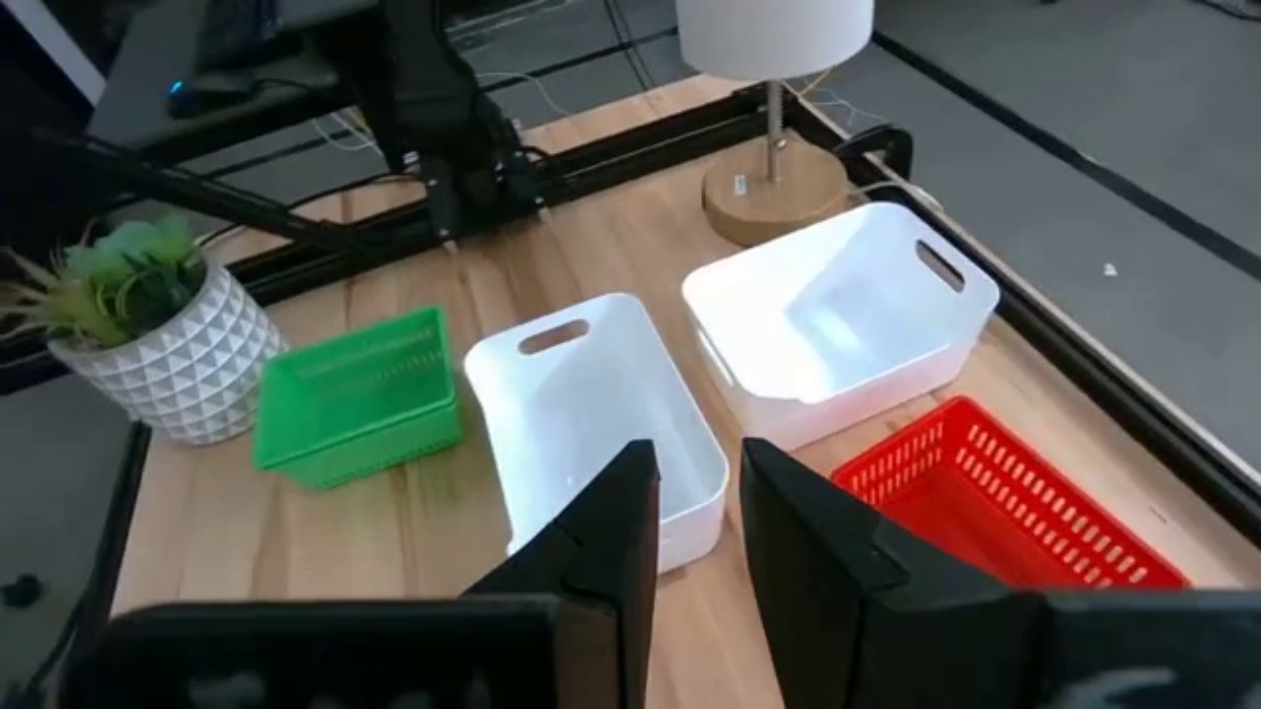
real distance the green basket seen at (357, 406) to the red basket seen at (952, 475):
47.6 centimeters
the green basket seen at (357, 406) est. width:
15.6 centimeters
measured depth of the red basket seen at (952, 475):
43.8 centimeters
